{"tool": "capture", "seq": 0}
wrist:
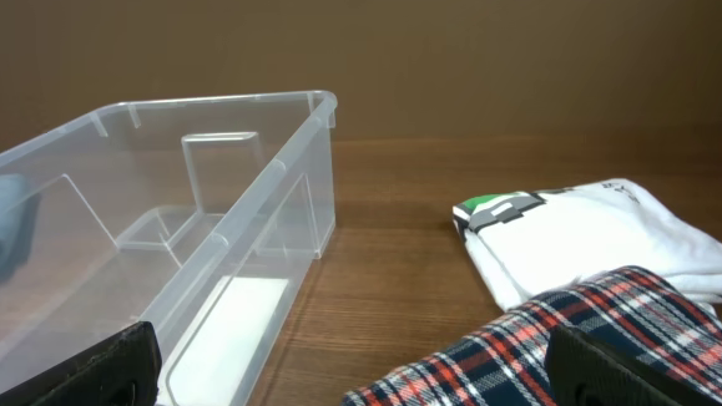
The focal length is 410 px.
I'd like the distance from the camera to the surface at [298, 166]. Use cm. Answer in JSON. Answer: {"estimate_cm": 29.9}
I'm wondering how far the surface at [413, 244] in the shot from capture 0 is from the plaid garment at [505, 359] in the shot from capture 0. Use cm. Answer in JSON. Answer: {"estimate_cm": 18.8}
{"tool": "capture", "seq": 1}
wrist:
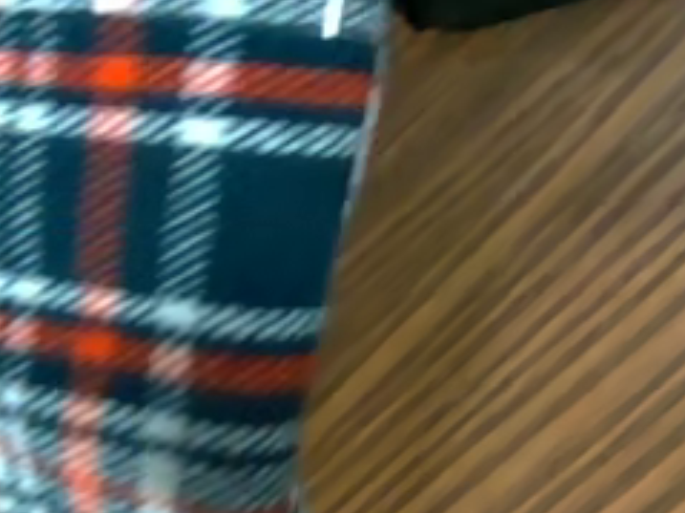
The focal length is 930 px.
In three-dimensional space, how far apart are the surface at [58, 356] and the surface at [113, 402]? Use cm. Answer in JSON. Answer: {"estimate_cm": 1.0}
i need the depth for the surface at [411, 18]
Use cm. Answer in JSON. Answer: {"estimate_cm": 14.9}
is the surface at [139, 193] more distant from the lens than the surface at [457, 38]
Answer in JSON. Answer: {"estimate": false}
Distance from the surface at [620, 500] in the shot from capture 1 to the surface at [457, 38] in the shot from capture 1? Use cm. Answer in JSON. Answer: {"estimate_cm": 8.9}
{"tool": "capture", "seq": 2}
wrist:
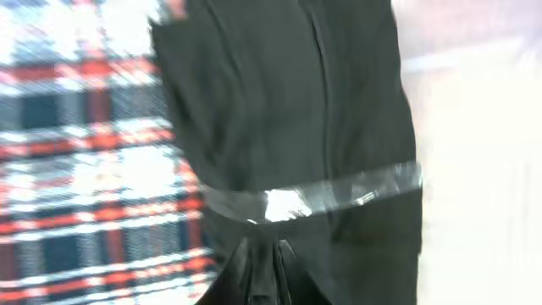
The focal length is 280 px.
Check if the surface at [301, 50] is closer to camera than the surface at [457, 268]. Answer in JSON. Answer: {"estimate": true}
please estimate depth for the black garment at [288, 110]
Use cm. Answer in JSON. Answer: {"estimate_cm": 14.6}
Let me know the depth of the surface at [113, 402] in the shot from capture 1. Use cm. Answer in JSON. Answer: {"estimate_cm": 12.3}
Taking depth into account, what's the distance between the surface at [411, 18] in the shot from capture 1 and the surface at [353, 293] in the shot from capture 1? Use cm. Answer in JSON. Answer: {"estimate_cm": 5.0}
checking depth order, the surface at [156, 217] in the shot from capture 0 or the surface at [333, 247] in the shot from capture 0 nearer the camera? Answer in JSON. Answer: {"estimate": "surface at [333, 247] in the shot from capture 0"}
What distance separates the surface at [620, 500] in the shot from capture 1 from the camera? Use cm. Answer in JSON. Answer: {"estimate_cm": 17.2}
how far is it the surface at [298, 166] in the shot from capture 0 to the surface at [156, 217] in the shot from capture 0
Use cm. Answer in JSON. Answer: {"estimate_cm": 27.7}
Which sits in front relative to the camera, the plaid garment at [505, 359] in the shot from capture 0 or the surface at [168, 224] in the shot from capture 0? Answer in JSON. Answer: {"estimate": "plaid garment at [505, 359] in the shot from capture 0"}
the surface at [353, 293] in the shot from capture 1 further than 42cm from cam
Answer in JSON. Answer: {"estimate": false}
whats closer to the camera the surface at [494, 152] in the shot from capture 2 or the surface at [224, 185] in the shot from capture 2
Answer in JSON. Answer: {"estimate": "surface at [224, 185] in the shot from capture 2"}
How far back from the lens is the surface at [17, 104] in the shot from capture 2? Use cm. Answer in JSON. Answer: {"estimate_cm": 12.9}
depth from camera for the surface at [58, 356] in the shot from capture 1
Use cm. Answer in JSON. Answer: {"estimate_cm": 12.4}
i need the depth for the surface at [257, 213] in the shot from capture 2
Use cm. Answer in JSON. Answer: {"estimate_cm": 14.5}
